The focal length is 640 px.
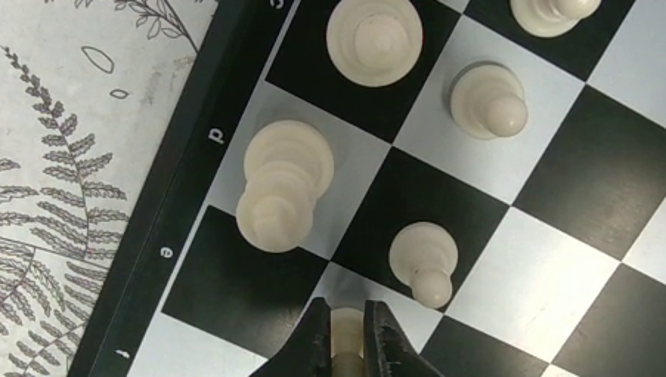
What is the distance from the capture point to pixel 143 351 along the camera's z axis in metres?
0.161

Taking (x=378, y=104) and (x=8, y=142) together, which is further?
(x=8, y=142)

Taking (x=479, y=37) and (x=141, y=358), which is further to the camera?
(x=141, y=358)

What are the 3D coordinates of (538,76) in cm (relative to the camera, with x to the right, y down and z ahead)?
(4.5, -2.4, 14.0)

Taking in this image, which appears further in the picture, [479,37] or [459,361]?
[459,361]

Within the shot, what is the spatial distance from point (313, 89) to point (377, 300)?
0.165 ft

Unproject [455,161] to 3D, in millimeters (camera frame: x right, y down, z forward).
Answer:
(28, -6, 145)

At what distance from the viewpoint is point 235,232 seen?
15.1cm

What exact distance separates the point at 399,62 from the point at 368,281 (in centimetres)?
5.3

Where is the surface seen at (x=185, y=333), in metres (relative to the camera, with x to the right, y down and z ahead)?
(-0.037, 0.036, 0.159)

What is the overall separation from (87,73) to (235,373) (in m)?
0.083

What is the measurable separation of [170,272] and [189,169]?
0.087 feet

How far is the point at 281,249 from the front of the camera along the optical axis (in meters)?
0.110

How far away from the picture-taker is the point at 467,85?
0.136 m

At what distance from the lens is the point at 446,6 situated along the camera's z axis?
13.7cm

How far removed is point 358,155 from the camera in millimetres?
146

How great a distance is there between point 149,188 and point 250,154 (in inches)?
1.12

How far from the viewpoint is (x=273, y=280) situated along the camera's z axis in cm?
15.5

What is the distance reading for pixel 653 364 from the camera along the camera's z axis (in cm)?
15.9

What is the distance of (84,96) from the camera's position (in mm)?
161

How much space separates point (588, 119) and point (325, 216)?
6.3 cm
